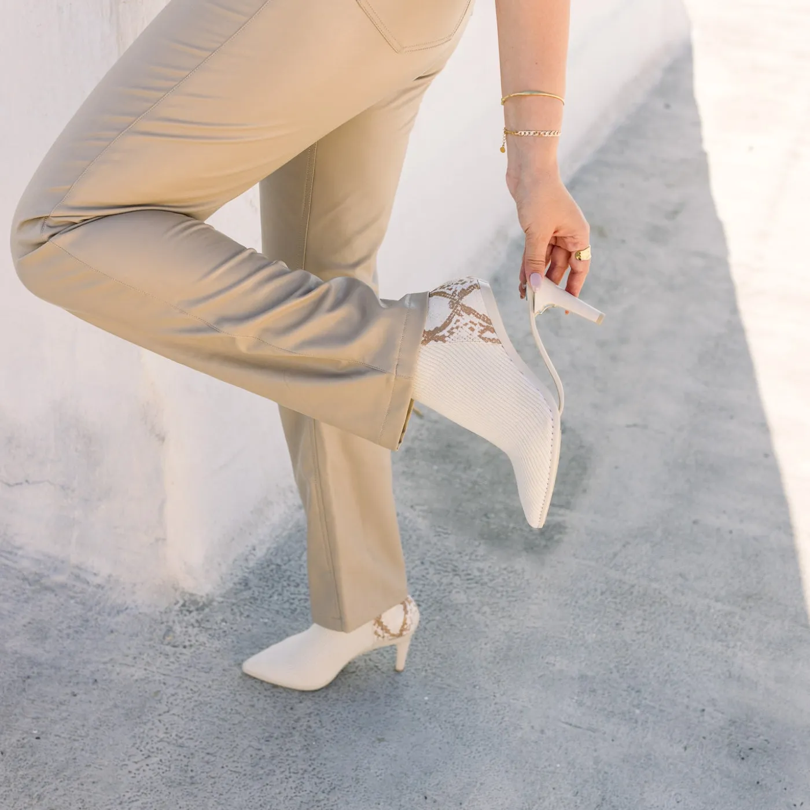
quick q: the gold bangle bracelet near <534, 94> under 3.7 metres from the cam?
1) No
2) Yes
2)
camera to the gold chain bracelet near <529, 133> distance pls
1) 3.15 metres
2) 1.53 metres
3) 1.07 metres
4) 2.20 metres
2)
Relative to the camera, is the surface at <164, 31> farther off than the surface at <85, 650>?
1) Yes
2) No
2)
